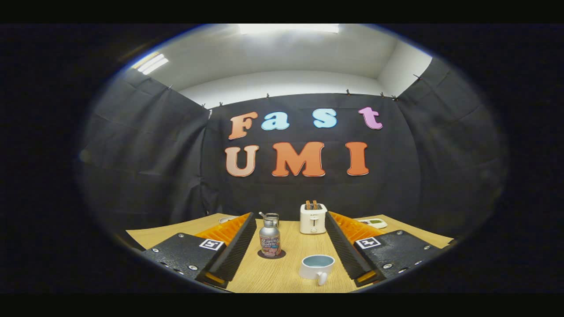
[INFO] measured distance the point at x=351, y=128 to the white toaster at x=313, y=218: 80.9 cm
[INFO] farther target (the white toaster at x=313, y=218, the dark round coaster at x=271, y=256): the white toaster
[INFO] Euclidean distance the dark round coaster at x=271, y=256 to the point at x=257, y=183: 73.2 cm
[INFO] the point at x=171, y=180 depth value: 92.9 cm
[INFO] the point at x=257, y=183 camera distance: 111.4 cm
